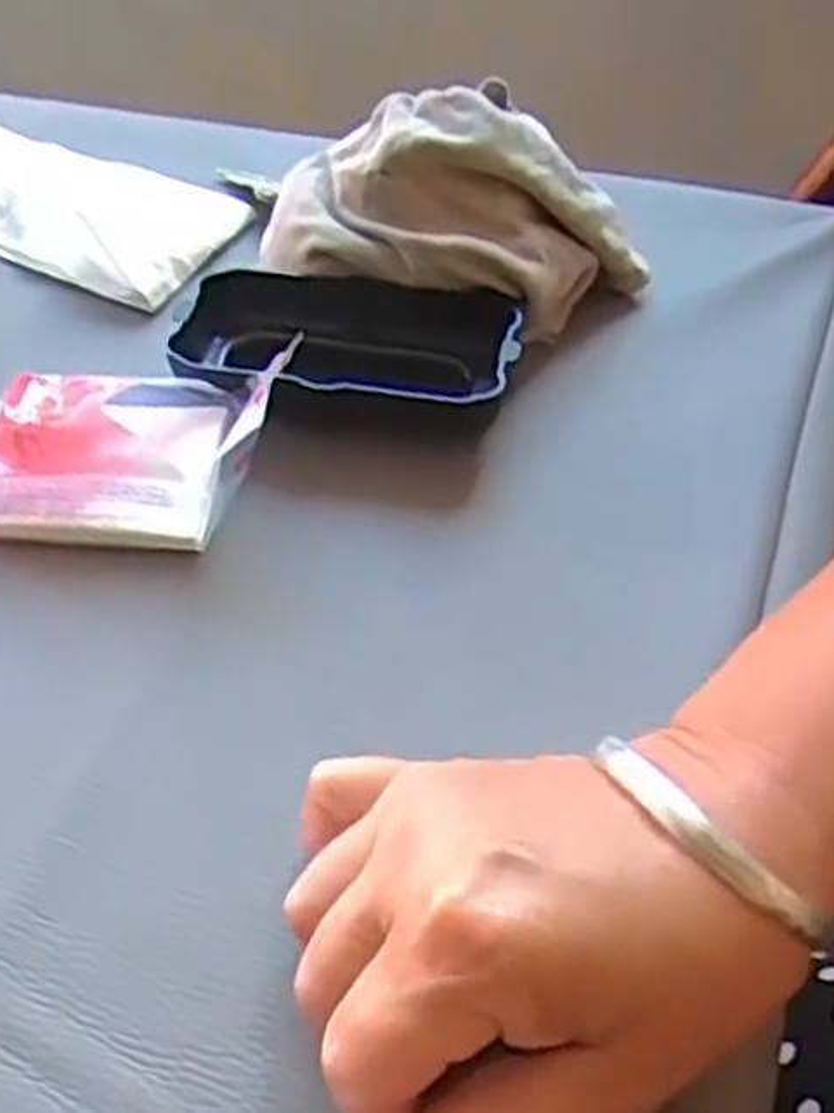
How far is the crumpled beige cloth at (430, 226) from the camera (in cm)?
39.6
